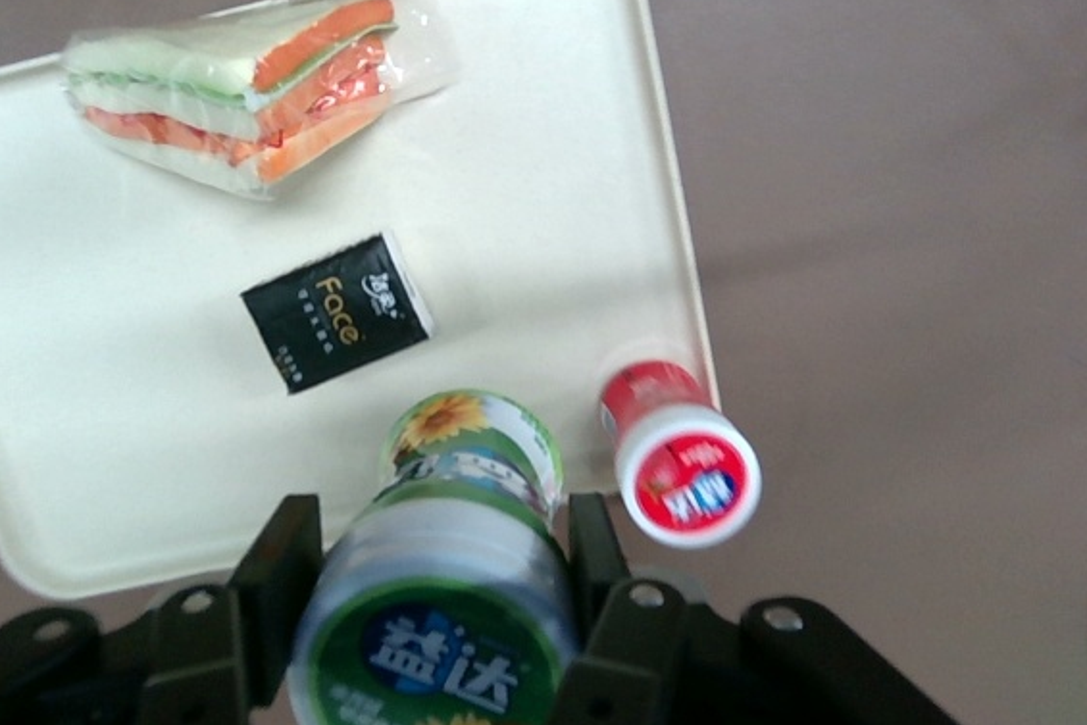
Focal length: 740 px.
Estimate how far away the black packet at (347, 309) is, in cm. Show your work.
Physical size ≈ 7.3 cm
Edges: (265, 344), (409, 283)
Apparent size = √((409 - 265)² + (344 - 283)²) = 156 px
Distance from the camera = focal length × physical size / apparent size = 740 × 7.3 / 156 = 34.6 cm
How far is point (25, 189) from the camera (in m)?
0.362
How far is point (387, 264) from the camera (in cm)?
33.6
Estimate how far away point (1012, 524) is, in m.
0.387
